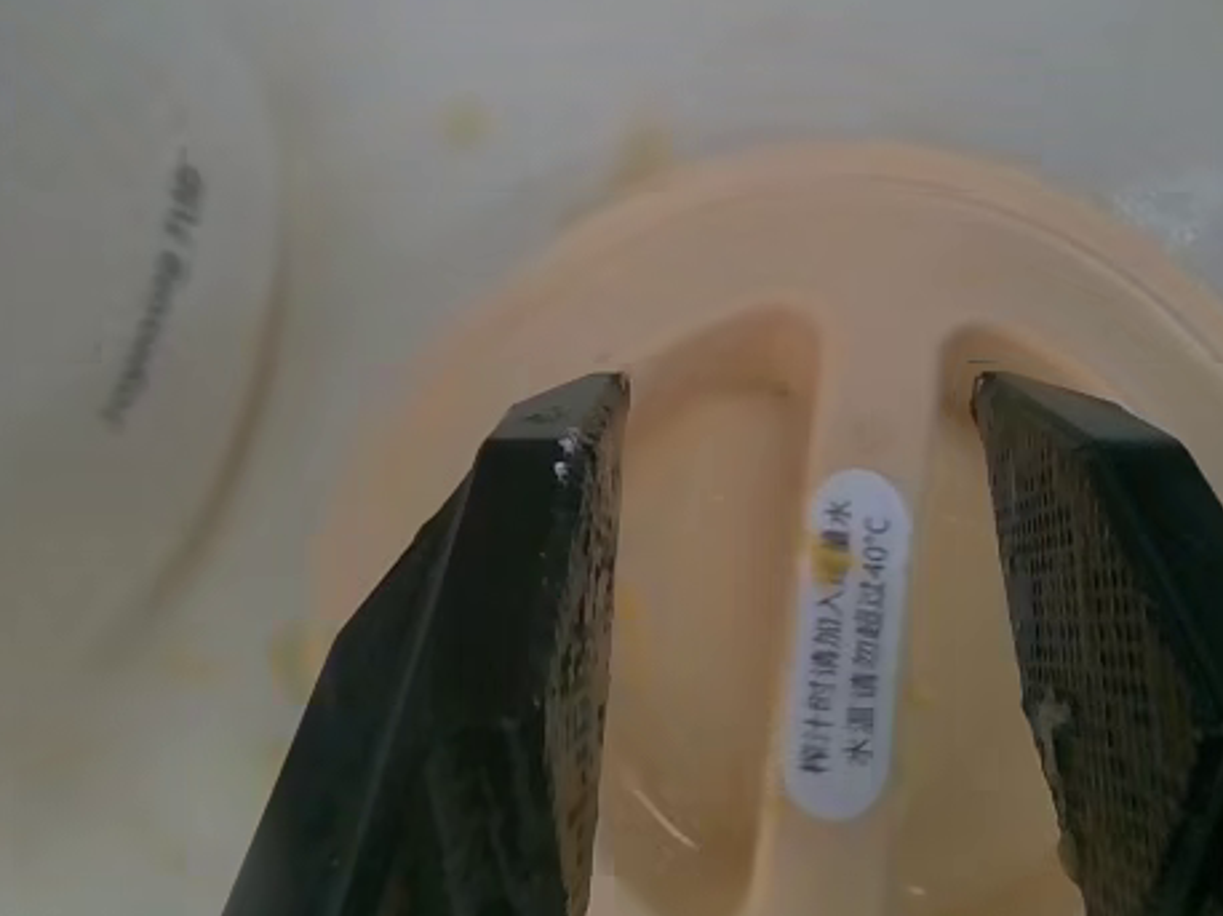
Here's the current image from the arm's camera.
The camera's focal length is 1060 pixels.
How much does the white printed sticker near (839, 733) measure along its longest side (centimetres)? 3.8
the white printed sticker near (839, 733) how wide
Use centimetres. 1.1
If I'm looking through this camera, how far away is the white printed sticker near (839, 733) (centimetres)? 11.6
